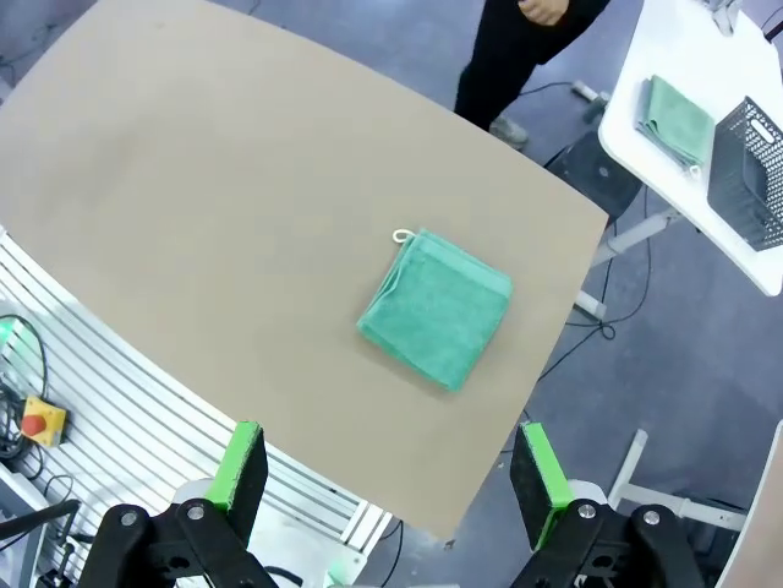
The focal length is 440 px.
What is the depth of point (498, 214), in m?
0.681
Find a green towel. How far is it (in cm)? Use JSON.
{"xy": [436, 311], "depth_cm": 60.5}
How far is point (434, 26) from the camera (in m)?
1.832
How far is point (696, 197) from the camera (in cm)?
75.8
